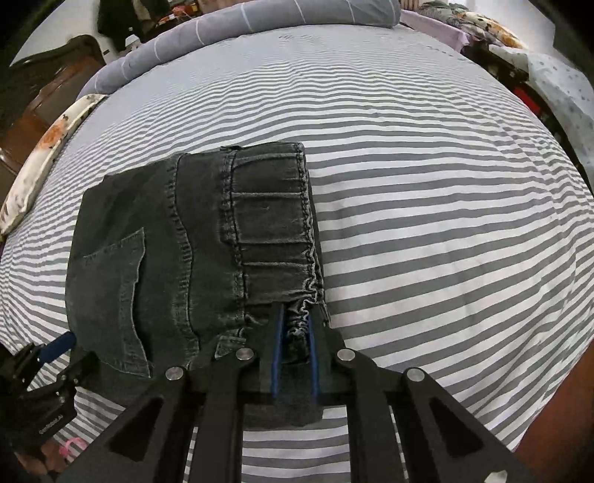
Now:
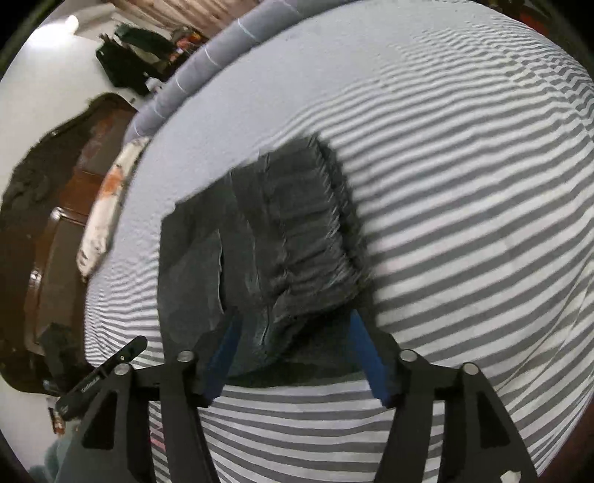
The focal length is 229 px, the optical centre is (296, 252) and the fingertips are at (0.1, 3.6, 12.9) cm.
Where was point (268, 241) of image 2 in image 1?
[214, 263]
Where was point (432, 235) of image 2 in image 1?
[397, 290]
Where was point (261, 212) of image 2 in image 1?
[211, 222]
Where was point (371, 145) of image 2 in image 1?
[347, 172]
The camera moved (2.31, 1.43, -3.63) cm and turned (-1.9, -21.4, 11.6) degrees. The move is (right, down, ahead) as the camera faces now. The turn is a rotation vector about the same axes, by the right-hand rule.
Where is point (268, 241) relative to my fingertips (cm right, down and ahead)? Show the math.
Same point in image 1: (214, 263)
Lens distortion: too large to triangulate
Depth by eye ≈ 18.2 cm
Right of the camera = (x - centre x) * depth / focal length = (268 - 296) * 18.2 / 229 = -2.2 cm
Down from the camera = (y - centre y) * depth / focal length = (241 - 252) * 18.2 / 229 = -0.9 cm
Offset = (right, down, depth) - fingertips = (-2.2, -0.9, 18.2) - (0.1, 3.6, 12.9) = (-2.3, -4.5, 5.3) cm
Would closing now pinch that exact spot? no
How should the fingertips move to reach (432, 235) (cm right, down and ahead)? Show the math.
Same point in image 1: (397, 290)
Lens distortion: too large to triangulate
Depth by eye ≈ 14.9 cm
Right of the camera ≈ 10.2 cm
Down from the camera ≈ -1.3 cm
Offset = (right, down, depth) - fingertips = (10.2, -1.3, 14.9) - (0.1, 3.6, 12.9) = (10.1, -4.9, 2.0) cm
Would closing now pinch that exact spot? no
